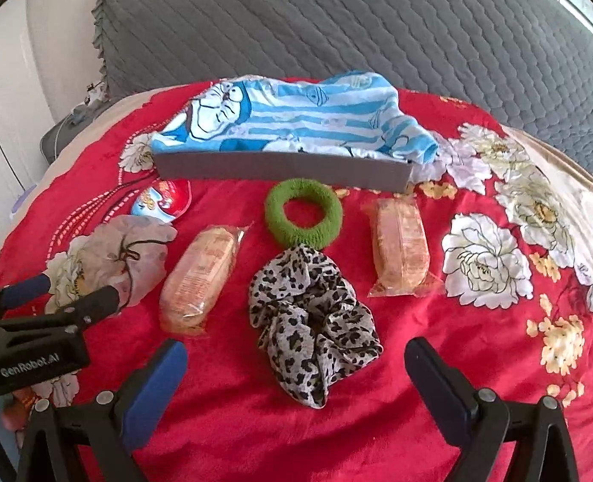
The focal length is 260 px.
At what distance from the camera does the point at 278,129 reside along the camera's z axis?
1.149 feet

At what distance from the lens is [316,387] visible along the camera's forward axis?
12.7 cm

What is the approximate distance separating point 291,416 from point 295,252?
0.11 metres

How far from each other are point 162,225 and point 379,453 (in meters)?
0.24

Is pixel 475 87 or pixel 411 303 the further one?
pixel 475 87

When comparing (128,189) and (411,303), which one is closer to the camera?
(411,303)

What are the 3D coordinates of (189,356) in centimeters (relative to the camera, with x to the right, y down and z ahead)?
(-7.4, 7.8, 15.8)

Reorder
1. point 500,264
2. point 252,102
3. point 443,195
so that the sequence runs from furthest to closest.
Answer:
1. point 252,102
2. point 443,195
3. point 500,264

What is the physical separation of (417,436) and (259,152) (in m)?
0.27

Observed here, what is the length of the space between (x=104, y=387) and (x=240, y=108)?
0.43 meters

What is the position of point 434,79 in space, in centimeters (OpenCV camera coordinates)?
(34.4, -42.1, 50.8)

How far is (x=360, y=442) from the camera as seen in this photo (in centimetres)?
11.1

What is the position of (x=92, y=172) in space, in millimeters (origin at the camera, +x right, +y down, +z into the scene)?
(-313, -114, 305)

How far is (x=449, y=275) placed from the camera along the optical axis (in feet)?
0.62

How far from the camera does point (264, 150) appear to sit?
0.26 metres

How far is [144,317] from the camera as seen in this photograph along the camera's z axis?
183 millimetres

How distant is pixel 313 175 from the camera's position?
10.57 inches

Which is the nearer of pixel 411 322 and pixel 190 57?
pixel 411 322

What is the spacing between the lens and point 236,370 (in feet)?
0.50

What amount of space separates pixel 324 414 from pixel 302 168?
0.727 ft

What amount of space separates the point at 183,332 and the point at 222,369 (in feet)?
0.13

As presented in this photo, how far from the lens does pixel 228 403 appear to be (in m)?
0.14

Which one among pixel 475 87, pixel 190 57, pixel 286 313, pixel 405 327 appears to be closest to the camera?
pixel 286 313
